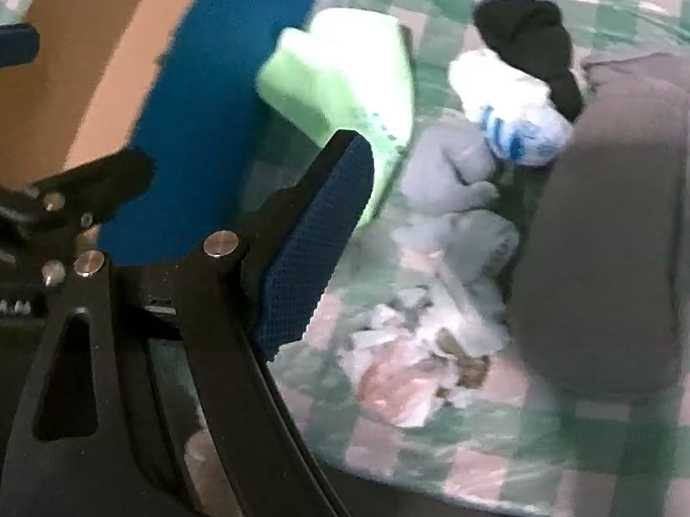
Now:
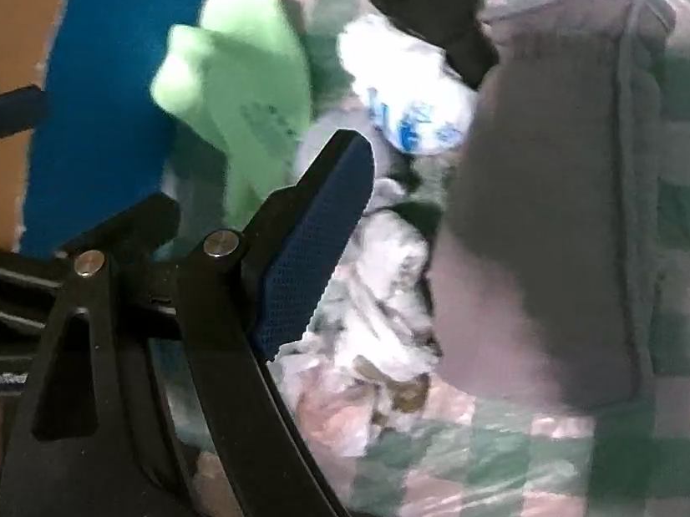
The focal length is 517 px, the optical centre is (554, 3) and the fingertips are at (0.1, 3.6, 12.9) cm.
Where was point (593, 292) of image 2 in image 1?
[649, 289]
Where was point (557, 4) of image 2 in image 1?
[648, 58]
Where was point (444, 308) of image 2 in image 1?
[518, 296]
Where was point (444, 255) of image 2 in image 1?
[530, 249]
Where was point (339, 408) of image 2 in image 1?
[409, 379]
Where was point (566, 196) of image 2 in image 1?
[638, 208]
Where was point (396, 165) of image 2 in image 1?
[494, 173]
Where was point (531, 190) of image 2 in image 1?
[611, 200]
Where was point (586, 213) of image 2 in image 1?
[650, 227]
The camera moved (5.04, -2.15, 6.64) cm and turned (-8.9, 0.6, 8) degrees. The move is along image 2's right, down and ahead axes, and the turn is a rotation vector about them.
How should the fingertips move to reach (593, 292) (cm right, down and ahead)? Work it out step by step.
In image 1: (649, 289)
Lens distortion: large, but it has little effect on this depth
Without the rotation = (649, 289) rotated by (8.9, -0.6, -8) degrees = (668, 177)
Shift in y = 177 − 292 = -115 px
Pixels from centre = 177 − 3 = 174 px
Depth = (focal length × move down − pixels from centre × move ahead) / shift = (517 × (-2.15) − 174 × 6.64) / (-115) = (-1111.55 − 1155.36) / (-115) = -2266.91 / (-115) = 19.7 cm
Right of the camera ≈ 1.7 cm
Down from the camera ≈ 12.5 cm
From the fingertips = (right, down, depth) − fingertips = (1.7, 12.5, 19.7) − (0.1, 3.6, 12.9) = (1.6, 8.9, 6.8) cm
Would the fingertips close on that exact spot? no
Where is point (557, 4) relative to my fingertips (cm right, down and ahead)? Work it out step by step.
In image 1: (648, 58)
Lens distortion: small
Without the rotation = (648, 58) rotated by (8.9, -0.6, -8) degrees = (643, -35)
Shift in x = 643 − 557 = 86 px
Pixels from centre = 643 − 554 = 89 px
Depth = (focal length × move right − pixels from centre × move ahead) / shift = (517 × 5.04 − 89 × 6.64) / 86 = (2605.68 − 590.96) / 86 = 2014.72 / 86 = 23.4 cm
Right of the camera = (x − centre x) × depth / focal length = (557 − 554) × 23.4 / 517 = 0.1 cm
Down from the camera = (y − centre y) × depth / focal length = (4 − 3) × 23.4 / 517 = 0.0 cm
From the fingertips = (right, down, depth) − fingertips = (0.1, 0.0, 23.4) − (0.1, 3.6, 12.9) = (0.0, -3.6, 10.5) cm
Would the fingertips close on that exact spot? no
